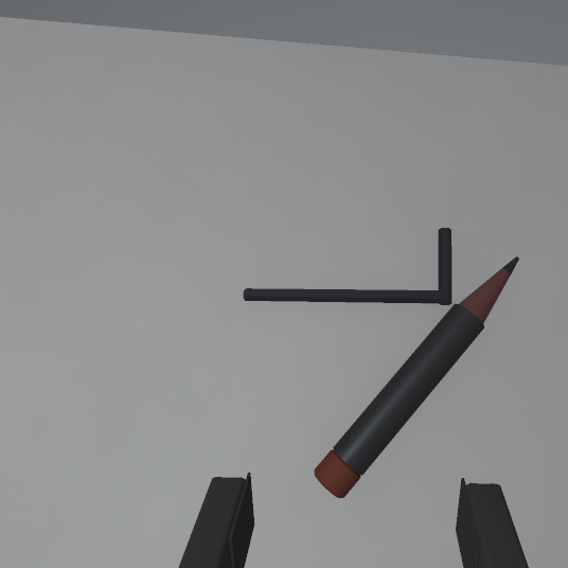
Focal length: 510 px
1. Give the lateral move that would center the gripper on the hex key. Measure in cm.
Right by 0.5cm.
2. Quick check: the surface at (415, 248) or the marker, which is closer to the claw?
The marker.
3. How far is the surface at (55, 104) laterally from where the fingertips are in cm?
Left by 15.0cm.
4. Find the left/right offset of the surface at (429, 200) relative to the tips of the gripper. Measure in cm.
Right by 2.9cm.
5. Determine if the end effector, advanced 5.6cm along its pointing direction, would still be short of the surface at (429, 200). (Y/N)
Y.
